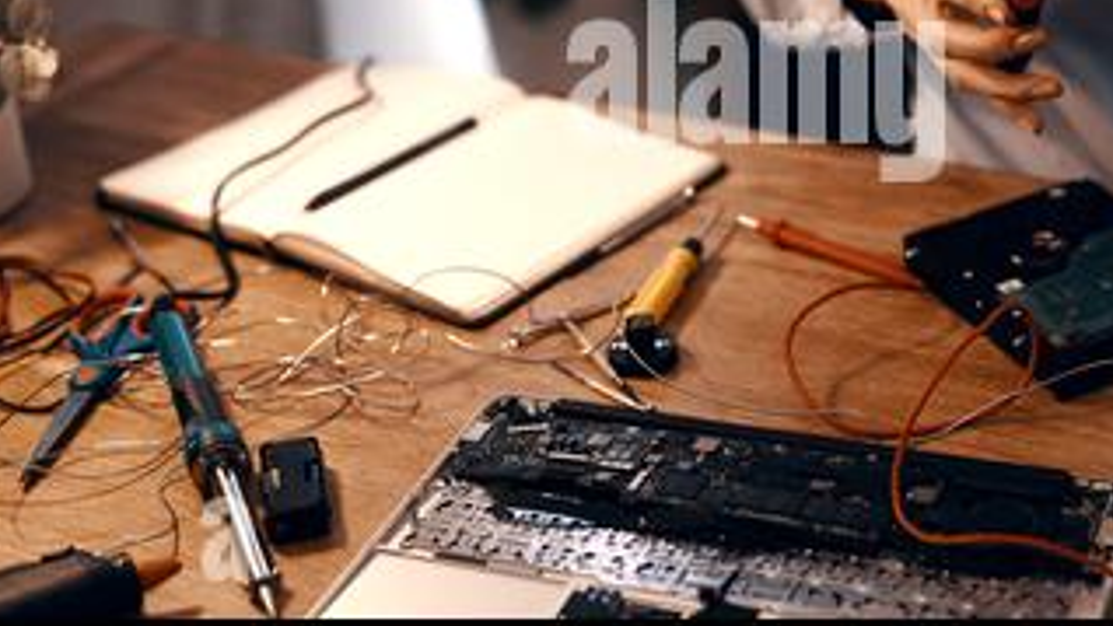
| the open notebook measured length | 0.31 m |
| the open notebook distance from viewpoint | 1.41 m |
